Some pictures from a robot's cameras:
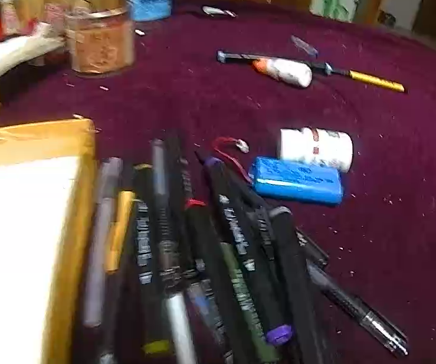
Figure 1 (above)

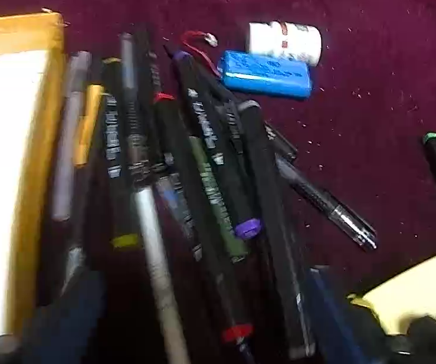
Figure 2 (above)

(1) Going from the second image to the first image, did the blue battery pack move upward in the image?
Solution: No
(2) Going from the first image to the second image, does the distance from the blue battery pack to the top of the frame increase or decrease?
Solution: Decrease
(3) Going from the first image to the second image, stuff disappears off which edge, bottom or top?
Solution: Top
